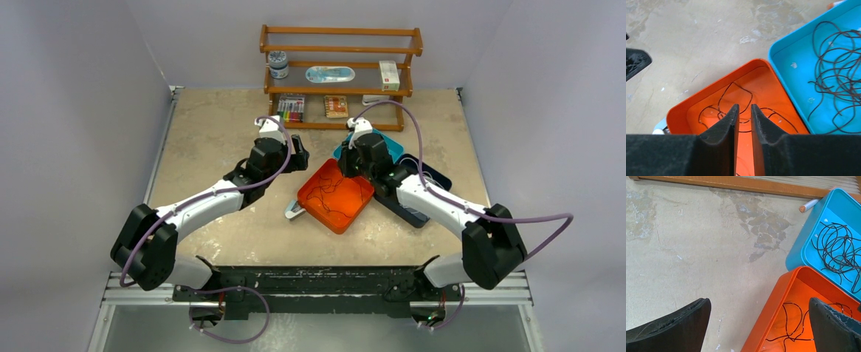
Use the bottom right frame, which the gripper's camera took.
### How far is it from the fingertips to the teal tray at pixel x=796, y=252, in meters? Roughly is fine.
0.18 meters

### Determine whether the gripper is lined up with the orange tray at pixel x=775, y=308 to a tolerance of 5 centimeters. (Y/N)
N

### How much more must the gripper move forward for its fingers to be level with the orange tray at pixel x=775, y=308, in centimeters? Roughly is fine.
6 centimeters

